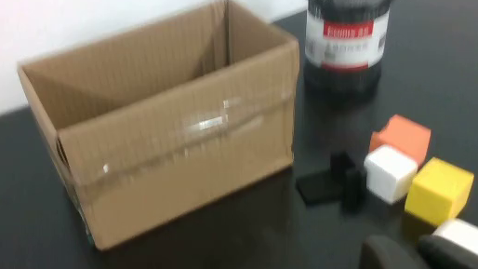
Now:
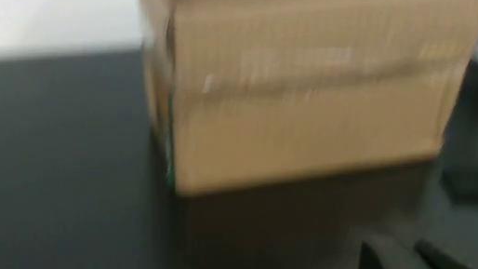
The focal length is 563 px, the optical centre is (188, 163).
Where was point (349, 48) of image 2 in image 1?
[200, 119]
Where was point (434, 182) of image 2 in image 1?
[292, 190]
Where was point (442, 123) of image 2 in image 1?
[289, 142]
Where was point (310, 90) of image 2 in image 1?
[180, 153]
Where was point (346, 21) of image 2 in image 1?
[191, 103]
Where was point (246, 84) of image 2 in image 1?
[129, 164]
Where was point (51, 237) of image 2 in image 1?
out of view
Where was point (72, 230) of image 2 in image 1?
out of view
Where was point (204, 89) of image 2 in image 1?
[97, 177]
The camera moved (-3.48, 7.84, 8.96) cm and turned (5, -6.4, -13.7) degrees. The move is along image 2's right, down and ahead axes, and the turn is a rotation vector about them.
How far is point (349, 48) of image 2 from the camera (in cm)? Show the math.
Match in image 1: (200, 119)
Lens distortion: small
Corrected for the turn = (200, 119) rotated by (-5, 6.4, 13.7) degrees = (267, 179)
Parallax in y = 179 - 48 = 131 px
Pixels from centre = 179 - 163 = 16 px
Depth = (focal length * move down - pixels from centre * move ahead) / parallax = (563 * 7.84 - 16 * 8.96) / 131 = (4413.92 - 143.36) / 131 = 4270.56 / 131 = 32.6 cm
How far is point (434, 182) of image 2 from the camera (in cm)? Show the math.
Match in image 1: (292, 190)
Lens distortion: small
Corrected for the turn = (292, 190) rotated by (-5, 6.4, 13.7) degrees = (344, 273)
Parallax in y = 273 - 182 = 91 px
Pixels from centre = 273 - 163 = 110 px
Depth = (focal length * move down - pixels from centre * move ahead) / parallax = (563 * 7.84 - 110 * 8.96) / 91 = (4413.92 - 985.6) / 91 = 3428.32 / 91 = 37.7 cm
